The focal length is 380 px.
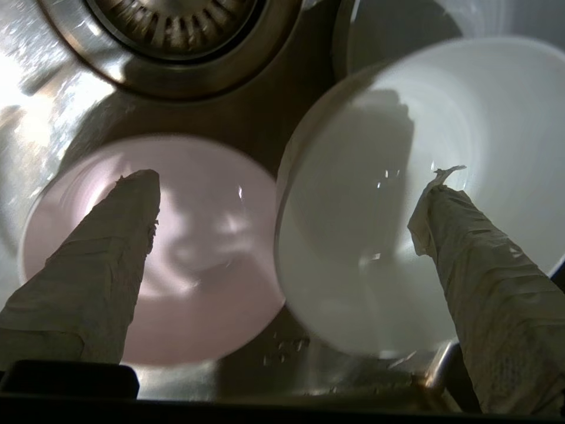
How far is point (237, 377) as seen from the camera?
261 millimetres

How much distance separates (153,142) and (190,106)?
26 mm

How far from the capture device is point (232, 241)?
221mm

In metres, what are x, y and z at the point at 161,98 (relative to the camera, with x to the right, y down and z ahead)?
(-0.061, -0.057, 0.186)

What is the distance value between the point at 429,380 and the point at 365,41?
0.851ft

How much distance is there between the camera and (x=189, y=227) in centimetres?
20.9

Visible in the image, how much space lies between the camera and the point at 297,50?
19.0 cm

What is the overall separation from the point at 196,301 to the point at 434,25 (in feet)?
0.650

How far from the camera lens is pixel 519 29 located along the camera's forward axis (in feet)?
0.655

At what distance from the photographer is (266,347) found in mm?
265

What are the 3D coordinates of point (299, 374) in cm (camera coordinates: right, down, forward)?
(1.1, 11.6, 27.3)

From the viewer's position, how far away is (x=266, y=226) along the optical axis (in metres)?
0.214

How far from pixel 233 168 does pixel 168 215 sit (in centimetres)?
4.6

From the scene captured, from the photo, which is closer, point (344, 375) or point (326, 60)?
point (326, 60)

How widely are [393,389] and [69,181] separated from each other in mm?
275

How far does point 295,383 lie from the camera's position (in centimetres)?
27.4

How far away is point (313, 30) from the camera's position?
0.617 ft

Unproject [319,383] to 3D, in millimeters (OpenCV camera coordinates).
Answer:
(26, 125, 279)

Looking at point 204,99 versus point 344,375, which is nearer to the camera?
point 204,99

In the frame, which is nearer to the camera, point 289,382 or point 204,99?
point 204,99

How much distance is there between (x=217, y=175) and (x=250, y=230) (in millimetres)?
39
